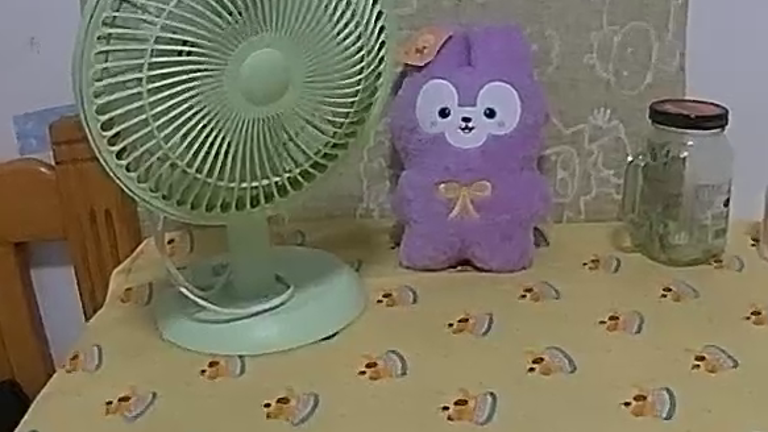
**To move the green desk fan onto the spot of the purple plush toy by the shortest path, which way does it go in the image, left or right?**
Right

**Reading the picture like a line of English text, which of the green desk fan or the purple plush toy would you reach last?**
The purple plush toy

**If you ran a tape measure from the lens to each object, which of the purple plush toy or the green desk fan would give the smaller reading?**
The green desk fan

